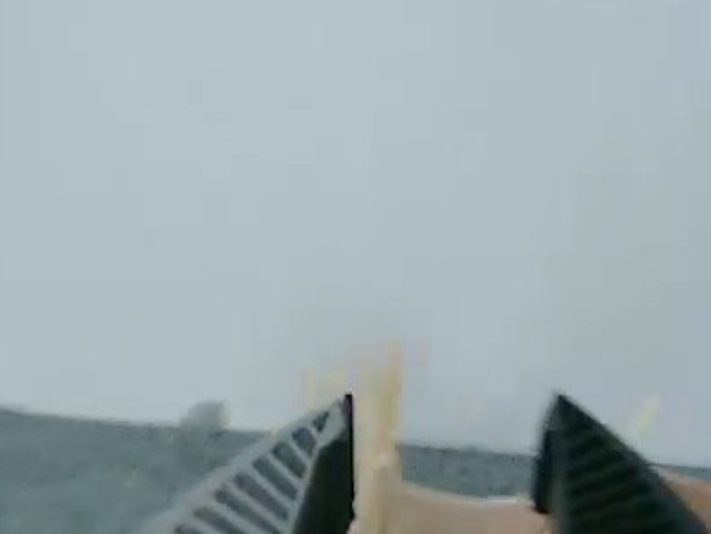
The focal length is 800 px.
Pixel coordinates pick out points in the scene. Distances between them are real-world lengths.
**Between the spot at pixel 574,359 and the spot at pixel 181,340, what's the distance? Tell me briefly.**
Straight line: 25.2 centimetres.

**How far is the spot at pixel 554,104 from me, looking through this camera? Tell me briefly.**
About 44.5 centimetres from the camera.

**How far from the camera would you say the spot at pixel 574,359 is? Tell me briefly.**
It's roughly 52.7 centimetres from the lens.

